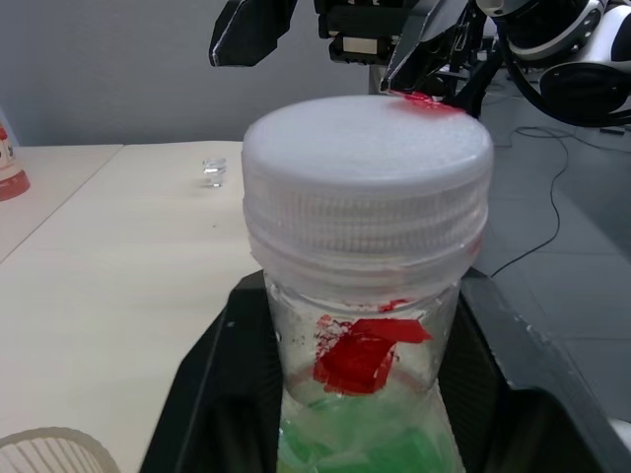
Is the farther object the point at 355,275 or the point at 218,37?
the point at 218,37

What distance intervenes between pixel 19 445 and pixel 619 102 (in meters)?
0.370

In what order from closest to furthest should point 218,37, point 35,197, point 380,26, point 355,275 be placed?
1. point 355,275
2. point 218,37
3. point 380,26
4. point 35,197

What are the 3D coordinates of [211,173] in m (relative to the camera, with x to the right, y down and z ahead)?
(-0.125, -0.079, 0.489)

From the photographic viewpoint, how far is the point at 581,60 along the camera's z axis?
0.850 ft

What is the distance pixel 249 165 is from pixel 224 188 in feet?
1.418

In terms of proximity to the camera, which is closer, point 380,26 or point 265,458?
point 265,458

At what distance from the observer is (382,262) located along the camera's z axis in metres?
0.053

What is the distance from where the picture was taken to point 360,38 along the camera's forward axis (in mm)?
197

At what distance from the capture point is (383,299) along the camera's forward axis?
56 mm

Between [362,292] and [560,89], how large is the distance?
0.306 metres

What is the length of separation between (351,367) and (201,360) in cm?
2.4

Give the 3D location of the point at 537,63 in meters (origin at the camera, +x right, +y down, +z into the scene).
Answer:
(0.166, -0.126, 0.278)

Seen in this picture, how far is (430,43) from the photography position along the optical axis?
0.458 ft

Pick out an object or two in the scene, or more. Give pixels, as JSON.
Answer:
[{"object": "cap", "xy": [366, 194]}]

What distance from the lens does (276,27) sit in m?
0.181

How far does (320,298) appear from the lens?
58 mm

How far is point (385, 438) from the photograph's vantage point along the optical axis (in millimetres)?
75
